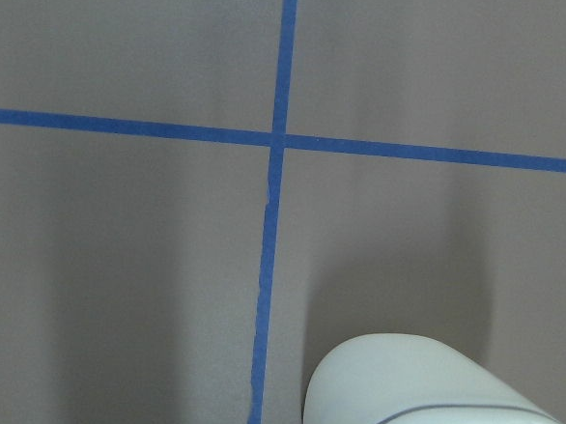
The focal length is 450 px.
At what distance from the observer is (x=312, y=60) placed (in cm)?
32.1

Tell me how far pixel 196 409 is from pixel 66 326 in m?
0.11

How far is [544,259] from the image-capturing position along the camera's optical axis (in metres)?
0.35

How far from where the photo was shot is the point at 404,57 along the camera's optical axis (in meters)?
0.33

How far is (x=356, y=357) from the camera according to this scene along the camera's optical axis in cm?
29.3

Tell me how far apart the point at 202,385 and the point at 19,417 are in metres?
0.14

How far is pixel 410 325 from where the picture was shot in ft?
1.12

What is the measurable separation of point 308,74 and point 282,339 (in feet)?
0.64

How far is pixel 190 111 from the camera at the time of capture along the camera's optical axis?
0.32m

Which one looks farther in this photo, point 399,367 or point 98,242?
point 98,242

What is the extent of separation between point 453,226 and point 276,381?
17.7 centimetres

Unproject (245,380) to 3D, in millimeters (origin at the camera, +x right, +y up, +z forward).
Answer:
(-28, -126, 335)

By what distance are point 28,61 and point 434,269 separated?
1.077 feet

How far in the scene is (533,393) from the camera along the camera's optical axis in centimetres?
35.4

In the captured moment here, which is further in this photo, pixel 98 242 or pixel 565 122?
pixel 565 122

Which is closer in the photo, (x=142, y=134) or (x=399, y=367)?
(x=399, y=367)

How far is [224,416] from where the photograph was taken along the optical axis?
13.22 inches

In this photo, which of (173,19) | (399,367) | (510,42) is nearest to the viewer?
(399,367)

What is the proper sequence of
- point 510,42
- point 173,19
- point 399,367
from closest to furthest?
point 399,367 → point 173,19 → point 510,42

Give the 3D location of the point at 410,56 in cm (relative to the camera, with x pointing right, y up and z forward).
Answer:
(9.3, 11.3, 32.7)

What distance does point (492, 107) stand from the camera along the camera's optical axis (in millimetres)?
335

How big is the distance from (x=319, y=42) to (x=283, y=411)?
275 millimetres

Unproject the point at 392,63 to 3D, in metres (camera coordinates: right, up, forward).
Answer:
(0.080, 0.108, 0.326)
